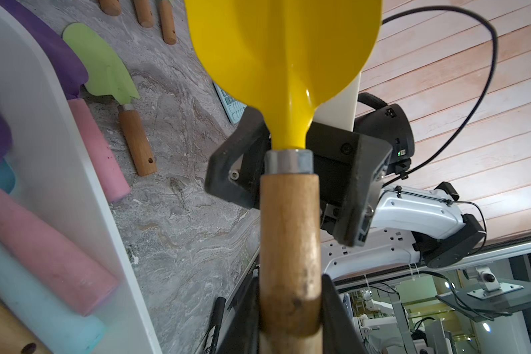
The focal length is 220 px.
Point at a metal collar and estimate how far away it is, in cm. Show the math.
Pixel: (288, 160)
Endpoints: (264, 162), (313, 161)
Span in pixels = sqrt((313 - 264)^2 + (162 - 161)^2) = 49 px
Real span ≈ 1.7 cm
Depth = focal length * real span / span in pixels = 220 * 1.7 / 49 = 7.6 cm
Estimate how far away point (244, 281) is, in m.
0.449
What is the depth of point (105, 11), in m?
0.307
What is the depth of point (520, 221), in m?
0.674
